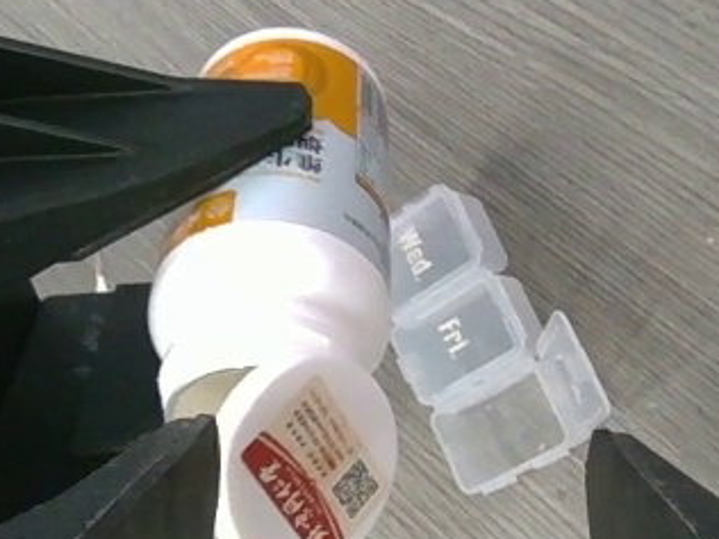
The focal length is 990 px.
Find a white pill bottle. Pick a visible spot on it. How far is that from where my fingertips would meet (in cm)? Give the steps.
Where the fingertips would meet: pixel (392, 449), depth: about 14.9 cm
White pill bottle: pixel (269, 317), depth: about 17.9 cm
Ahead = object depth - fingertip depth = 17.9 - 14.9 = 3.0 cm
Right of the fingertips: about -2.3 cm
Down from the fingertips: about -2.1 cm
Distance = sqrt(ahead^2 + right^2 + down^2) = sqrt(3.0^2 + (-2.3)^2 + (-2.1)^2) = 4.3 cm
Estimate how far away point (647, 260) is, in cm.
28.2
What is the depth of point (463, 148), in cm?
31.3
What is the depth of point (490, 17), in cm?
30.8
